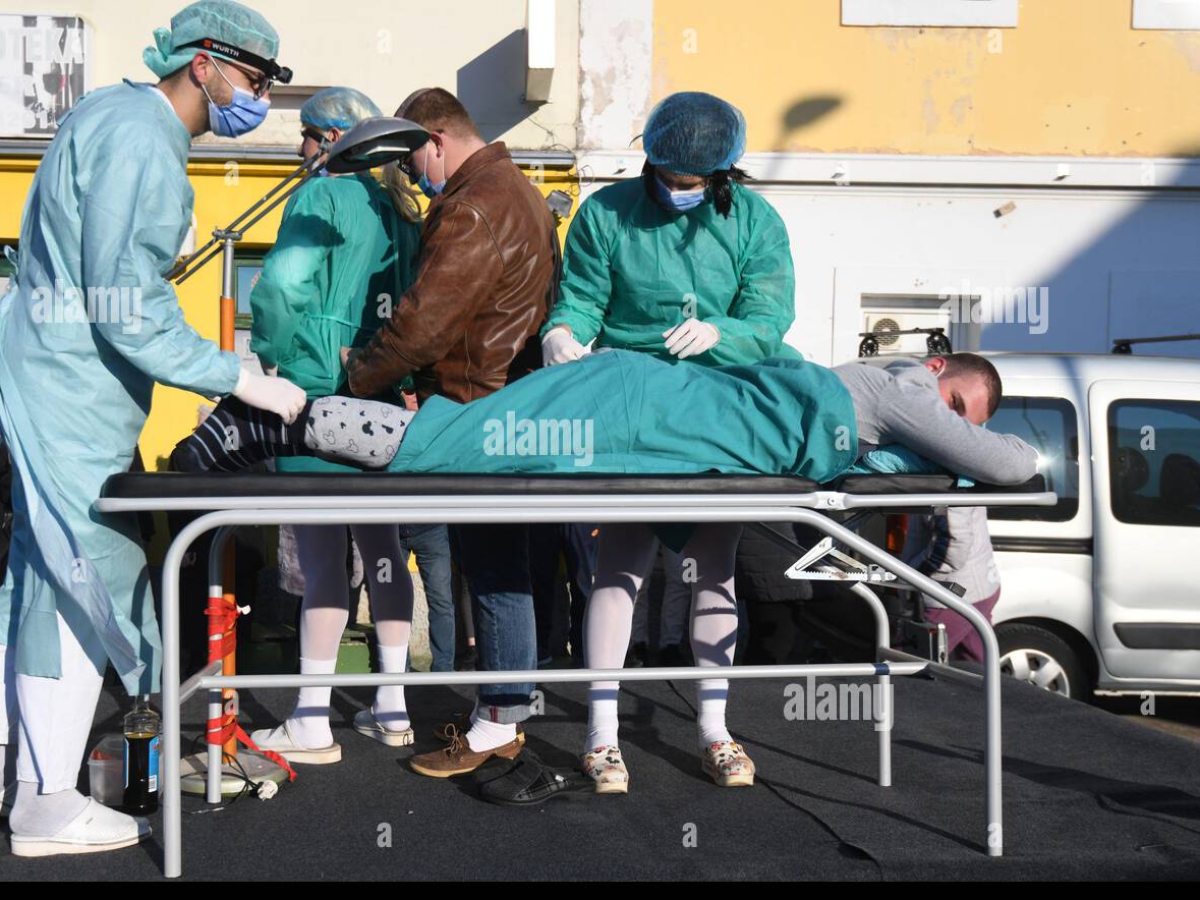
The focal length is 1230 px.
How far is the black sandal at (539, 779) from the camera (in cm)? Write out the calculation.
Edges: (481, 799), (577, 771)
Real size ~ 23.8 cm
Apparent size = sqrt((577 - 481)**2 + (799 - 771)**2) = 100 px
Distance from the camera = focal length * real size / apparent size = 1230 * 23.8 / 100 = 292.7 cm
